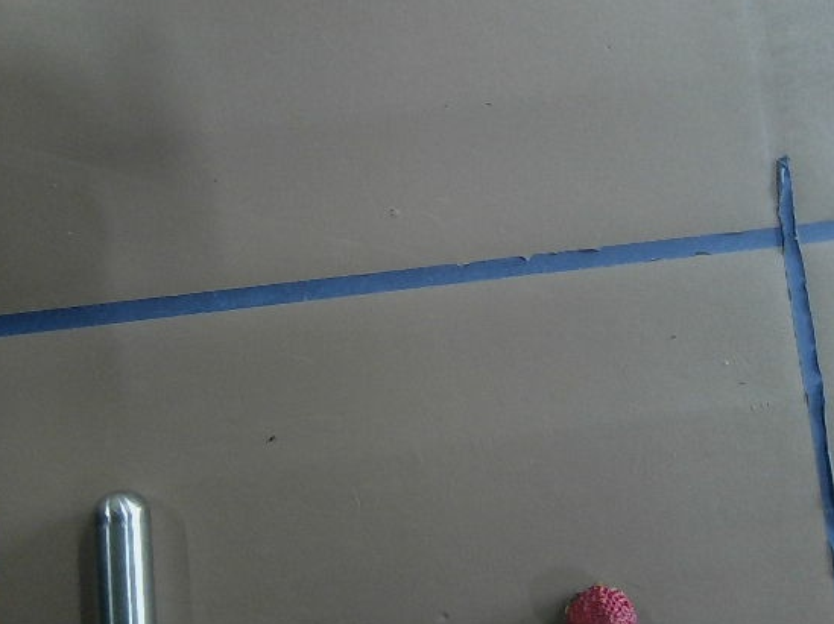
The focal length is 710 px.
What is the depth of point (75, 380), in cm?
32.2
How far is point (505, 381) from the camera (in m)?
0.34
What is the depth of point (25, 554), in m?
0.32
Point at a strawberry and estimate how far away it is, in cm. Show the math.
Location: (602, 621)
Endpoints: (564, 623), (638, 623)
Apparent size = 638 − 564 = 74 px
Physical size ≈ 3.2 cm
Distance from the camera = focal length × physical size / apparent size = 710 × 3.2 / 74 = 30.7 cm
